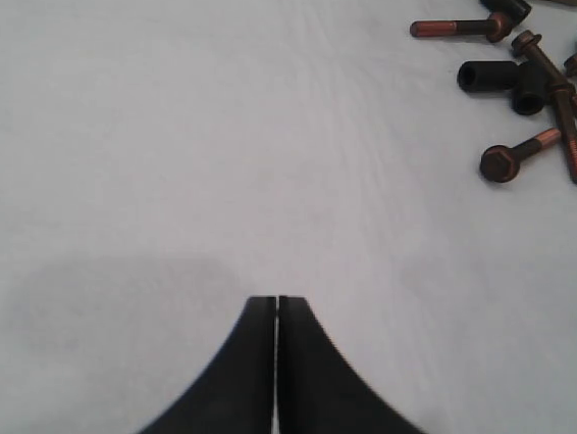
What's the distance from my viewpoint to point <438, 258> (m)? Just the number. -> 0.241
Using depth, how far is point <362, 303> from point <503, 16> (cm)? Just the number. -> 24.4
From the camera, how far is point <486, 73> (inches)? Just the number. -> 12.1
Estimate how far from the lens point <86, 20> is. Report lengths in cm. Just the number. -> 25.3
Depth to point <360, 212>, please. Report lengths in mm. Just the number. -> 241
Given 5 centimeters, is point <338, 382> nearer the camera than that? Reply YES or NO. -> NO
